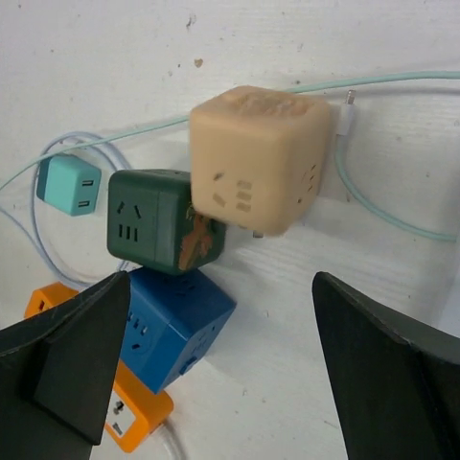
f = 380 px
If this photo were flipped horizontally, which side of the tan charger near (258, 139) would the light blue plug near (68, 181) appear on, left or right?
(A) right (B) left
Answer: (A) right
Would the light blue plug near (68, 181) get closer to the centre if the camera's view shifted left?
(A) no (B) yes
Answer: (B) yes
